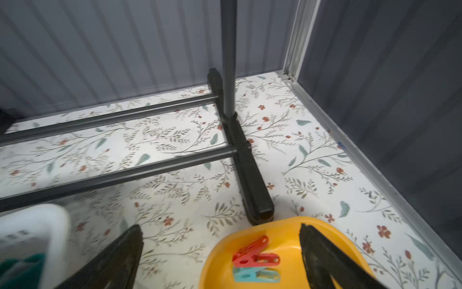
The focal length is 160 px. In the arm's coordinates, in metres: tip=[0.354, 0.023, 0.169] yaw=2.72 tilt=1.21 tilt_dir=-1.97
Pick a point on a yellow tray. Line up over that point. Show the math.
Yellow tray: pixel (282, 230)
Going straight down, the gripper lands at: (230, 269)
Offset right in the picture ≈ 0.063 m
Offset up in the picture ≈ 0.034 m
Picture right, in the arm's axes = (cos(yaw), sin(yaw)) = (cos(2.72), sin(2.72)) = (-0.912, 0.409)
Picture up, in the arm's axes = (-sin(yaw), cos(yaw)) = (-0.409, -0.912)
Move = offset right × picture right + offset up × picture up = 0.063 × (-0.912, 0.409) + 0.034 × (-0.409, -0.912) = (-0.071, -0.005) m
Goal = tip + move = (0.354, 0.023) + (-0.071, -0.005) = (0.283, 0.018) m
Length of the move = √((-0.071)² + (-0.005)²) = 0.071 m
Already lined up (within 0.02 m)? 0.071 ≥ 0.02, so no
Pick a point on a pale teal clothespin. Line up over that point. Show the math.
Pale teal clothespin: pixel (252, 273)
Going straight down, the gripper lands at: (230, 269)
Offset right in the picture ≈ 0.026 m
Offset up in the picture ≈ -0.002 m
Picture right, in the arm's axes = (cos(yaw), sin(yaw)) = (cos(2.72), sin(2.72)) = (-0.912, 0.409)
Picture up, in the arm's axes = (-sin(yaw), cos(yaw)) = (-0.409, -0.912)
Move = offset right × picture right + offset up × picture up = 0.026 × (-0.912, 0.409) + (-0.002) × (-0.409, -0.912) = (-0.023, 0.012) m
Goal = tip + move = (0.354, 0.023) + (-0.023, 0.012) = (0.331, 0.035) m
Length of the move = √((-0.023)² + 0.012²) = 0.026 m
Already lined up (within 0.02 m)? 0.026 ≥ 0.02, so no
